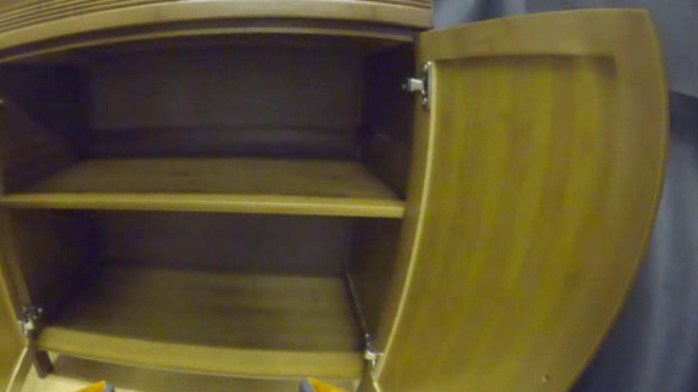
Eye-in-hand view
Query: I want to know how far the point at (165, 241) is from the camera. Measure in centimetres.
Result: 75.0
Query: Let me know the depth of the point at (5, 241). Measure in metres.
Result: 0.367
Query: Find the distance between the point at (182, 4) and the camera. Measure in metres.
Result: 0.336
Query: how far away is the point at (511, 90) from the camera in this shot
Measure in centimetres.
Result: 26.7
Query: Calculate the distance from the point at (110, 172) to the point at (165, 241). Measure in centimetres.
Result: 27.8
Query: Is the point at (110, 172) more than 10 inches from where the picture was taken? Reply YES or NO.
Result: YES
